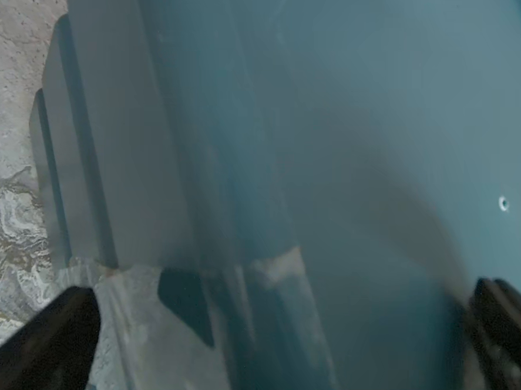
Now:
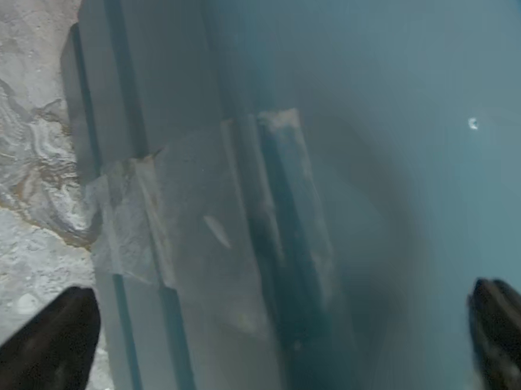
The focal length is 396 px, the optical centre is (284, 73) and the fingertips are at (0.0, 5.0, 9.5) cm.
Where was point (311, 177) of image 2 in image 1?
[323, 342]
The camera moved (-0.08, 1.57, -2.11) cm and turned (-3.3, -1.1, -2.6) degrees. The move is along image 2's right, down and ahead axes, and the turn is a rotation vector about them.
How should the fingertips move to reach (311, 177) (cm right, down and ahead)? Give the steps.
Match in image 1: (323, 342)
Lens distortion: small
Corrected for the turn = (323, 342) rotated by (3.3, 1.1, 2.6) degrees = (318, 312)
Disparity in y = 312 − 177 = 135 px
Pixels from centre = 312 − 73 = 239 px
Depth = (focal length × move down − pixels from centre × move ahead) / disparity = (396 × 1.57 − 239 × (-2.11)) / 135 = (621.72 − (-504.29)) / 135 = 1126.01 / 135 = 8.3 cm
Right of the camera = (x − centre x) × depth / focal length = (311 − 284) × 8.3 / 396 = 0.6 cm
Down from the camera = (y − centre y) × depth / focal length = (177 − 73) × 8.3 / 396 = 2.2 cm
From the fingertips = (right, down, depth) − fingertips = (0.6, 2.2, 8.3) − (0.0, 5.0, 9.5) = (0.6, -2.8, -1.2) cm
Would the fingertips close on that exact spot? no
